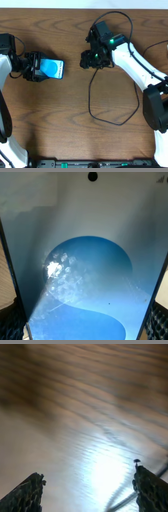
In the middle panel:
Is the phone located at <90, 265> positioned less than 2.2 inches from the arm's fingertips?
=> Yep.
